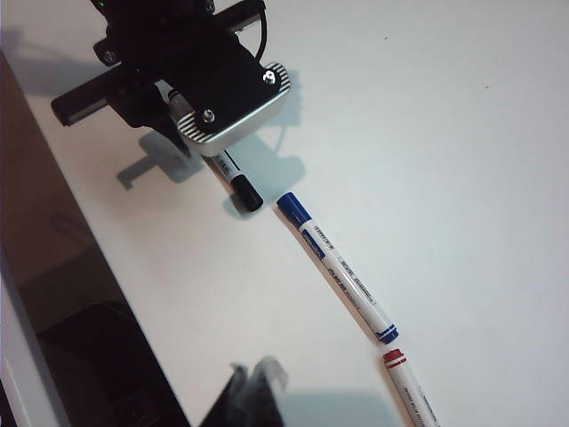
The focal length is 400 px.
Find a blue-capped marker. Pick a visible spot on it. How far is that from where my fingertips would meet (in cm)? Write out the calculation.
Where the fingertips would meet: at (251, 369), depth: about 9.6 cm
Blue-capped marker: at (339, 269), depth: about 32.1 cm
Forward = object depth - fingertip depth = 32.1 - 9.6 = 22.5 cm
Right of the fingertips: about 4.8 cm
Down from the fingertips: about 0.8 cm
Total distance = sqrt(forward^2 + right^2 + down^2) = sqrt(22.5^2 + 4.8^2 + 0.8^2) = 23.0 cm
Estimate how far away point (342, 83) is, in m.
0.411
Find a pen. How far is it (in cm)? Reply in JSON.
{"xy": [234, 175], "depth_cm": 35.0}
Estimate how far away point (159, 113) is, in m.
0.289
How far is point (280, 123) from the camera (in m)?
0.389
